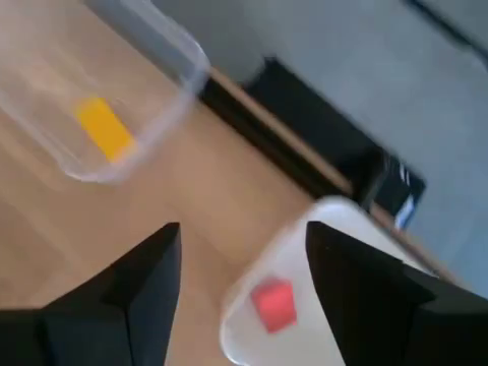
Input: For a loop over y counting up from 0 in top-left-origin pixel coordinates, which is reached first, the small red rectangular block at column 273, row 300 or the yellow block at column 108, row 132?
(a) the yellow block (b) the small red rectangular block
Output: (a)
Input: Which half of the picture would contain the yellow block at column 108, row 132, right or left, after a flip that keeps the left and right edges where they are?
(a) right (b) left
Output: (b)
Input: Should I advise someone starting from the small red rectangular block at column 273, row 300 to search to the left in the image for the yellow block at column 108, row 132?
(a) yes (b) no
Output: (a)
